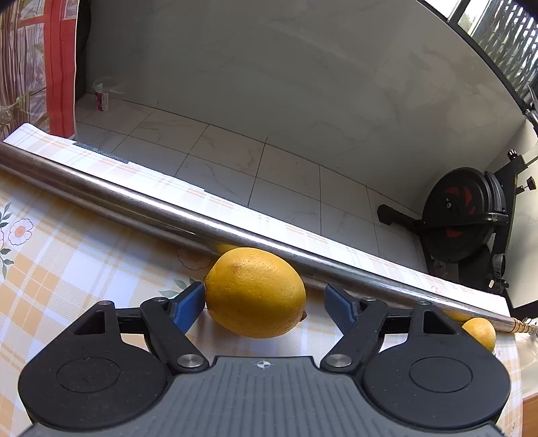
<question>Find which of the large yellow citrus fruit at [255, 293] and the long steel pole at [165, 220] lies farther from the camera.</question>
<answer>The long steel pole is farther.</answer>
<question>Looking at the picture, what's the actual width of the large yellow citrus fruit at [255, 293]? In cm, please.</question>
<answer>Best guess: 5.8 centimeters.</answer>
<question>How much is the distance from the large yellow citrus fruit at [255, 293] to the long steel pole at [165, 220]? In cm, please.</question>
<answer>About 8.8 centimeters.</answer>
